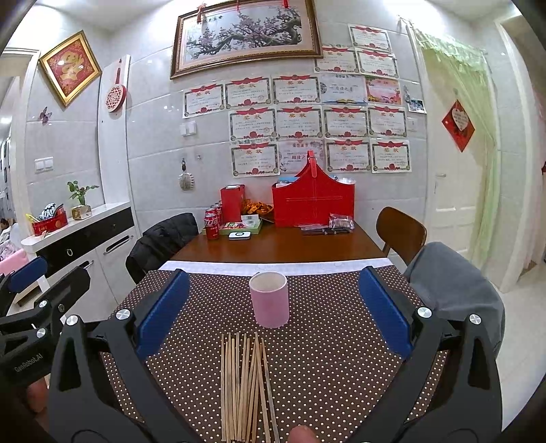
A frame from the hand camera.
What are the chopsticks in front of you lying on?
They are lying on a dark brown cloth with a pattern of small light dots.
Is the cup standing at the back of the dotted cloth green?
No, it's pink.
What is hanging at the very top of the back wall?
It is a large framed picture of a tree with spreading branches.
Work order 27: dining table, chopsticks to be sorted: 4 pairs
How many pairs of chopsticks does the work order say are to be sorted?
4 pairs
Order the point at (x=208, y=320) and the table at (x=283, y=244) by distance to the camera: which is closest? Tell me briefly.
The point at (x=208, y=320) is in front.
